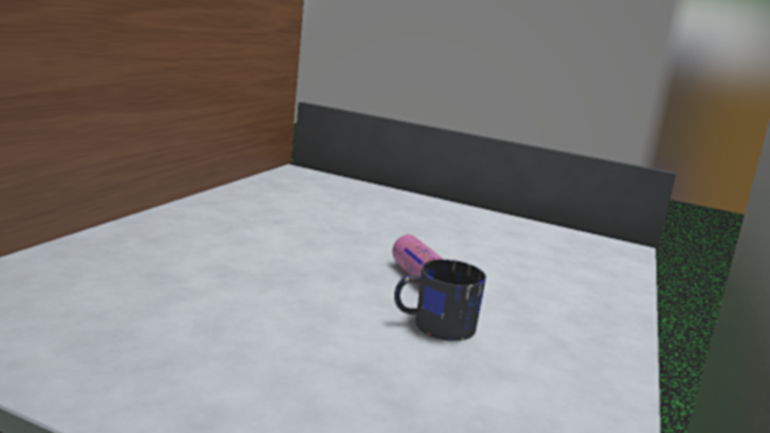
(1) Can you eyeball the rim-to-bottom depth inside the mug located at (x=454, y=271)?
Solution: 7.8 centimetres
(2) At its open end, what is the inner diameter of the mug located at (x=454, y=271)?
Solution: 8.5 centimetres
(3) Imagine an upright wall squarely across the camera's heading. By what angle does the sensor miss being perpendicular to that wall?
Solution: 72°
